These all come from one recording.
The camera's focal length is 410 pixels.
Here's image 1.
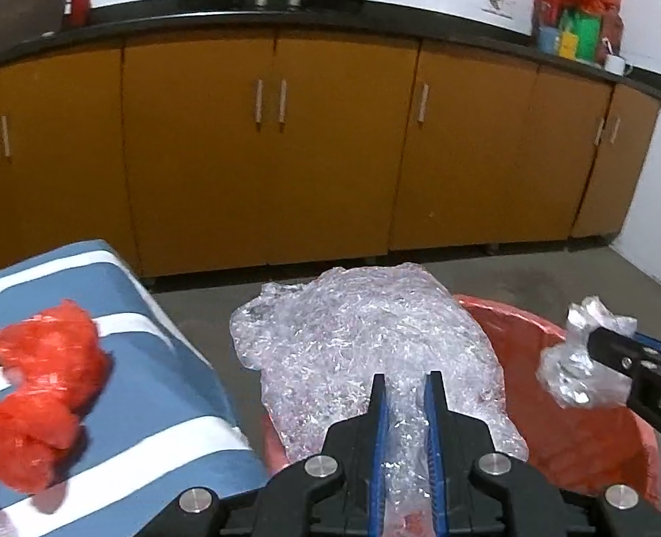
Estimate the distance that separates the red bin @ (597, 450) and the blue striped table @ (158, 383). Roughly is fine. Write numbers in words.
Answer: thirty-four centimetres
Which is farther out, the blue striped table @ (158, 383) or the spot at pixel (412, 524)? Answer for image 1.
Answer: the blue striped table @ (158, 383)
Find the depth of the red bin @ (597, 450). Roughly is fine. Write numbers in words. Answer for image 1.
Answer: twenty-six centimetres
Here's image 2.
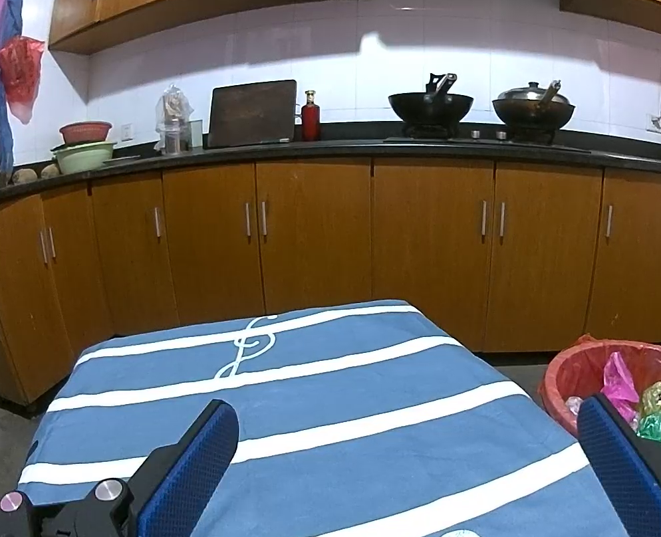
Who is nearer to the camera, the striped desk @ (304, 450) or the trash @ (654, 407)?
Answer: the striped desk
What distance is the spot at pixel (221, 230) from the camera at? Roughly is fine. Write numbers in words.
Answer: one hundred thirty-nine centimetres
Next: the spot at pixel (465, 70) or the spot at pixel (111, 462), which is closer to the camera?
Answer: the spot at pixel (111, 462)
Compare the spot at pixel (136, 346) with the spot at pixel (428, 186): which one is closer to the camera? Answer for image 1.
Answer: the spot at pixel (136, 346)
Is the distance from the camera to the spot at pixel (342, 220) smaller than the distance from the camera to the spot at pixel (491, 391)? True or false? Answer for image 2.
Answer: false
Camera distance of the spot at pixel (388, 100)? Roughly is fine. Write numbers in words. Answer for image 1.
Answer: one hundred two centimetres
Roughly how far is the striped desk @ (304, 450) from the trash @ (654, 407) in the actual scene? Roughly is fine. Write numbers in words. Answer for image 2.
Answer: forty-eight centimetres
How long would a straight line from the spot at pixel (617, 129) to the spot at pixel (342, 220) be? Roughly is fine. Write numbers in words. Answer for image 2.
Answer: one hundred thirty-eight centimetres
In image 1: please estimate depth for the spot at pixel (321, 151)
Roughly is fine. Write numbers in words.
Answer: one hundred six centimetres
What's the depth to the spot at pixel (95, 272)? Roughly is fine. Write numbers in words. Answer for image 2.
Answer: one hundred fifty centimetres
